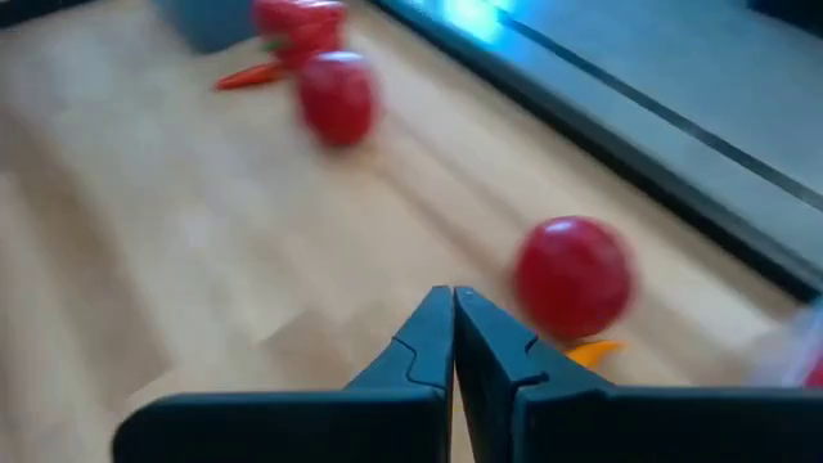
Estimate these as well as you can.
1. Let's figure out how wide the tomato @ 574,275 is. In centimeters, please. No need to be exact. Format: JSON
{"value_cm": 6}
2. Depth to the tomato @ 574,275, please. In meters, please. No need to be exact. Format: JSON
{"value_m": 0.22}
